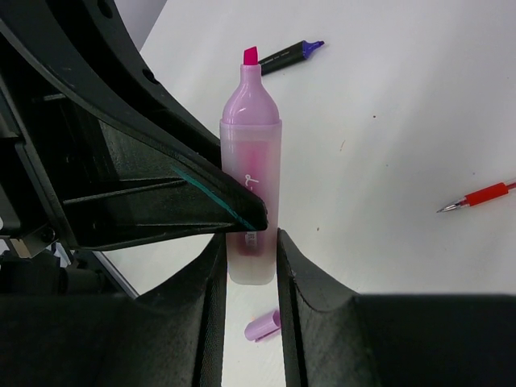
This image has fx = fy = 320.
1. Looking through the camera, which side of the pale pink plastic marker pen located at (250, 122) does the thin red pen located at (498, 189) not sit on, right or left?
left
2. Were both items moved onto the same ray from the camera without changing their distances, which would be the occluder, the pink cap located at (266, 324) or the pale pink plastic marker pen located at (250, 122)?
the pale pink plastic marker pen
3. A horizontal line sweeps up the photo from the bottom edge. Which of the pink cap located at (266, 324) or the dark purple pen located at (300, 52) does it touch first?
the pink cap
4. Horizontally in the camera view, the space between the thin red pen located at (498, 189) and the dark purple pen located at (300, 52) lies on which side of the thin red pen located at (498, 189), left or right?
left
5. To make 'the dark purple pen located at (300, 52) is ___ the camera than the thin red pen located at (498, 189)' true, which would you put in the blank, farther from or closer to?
farther from
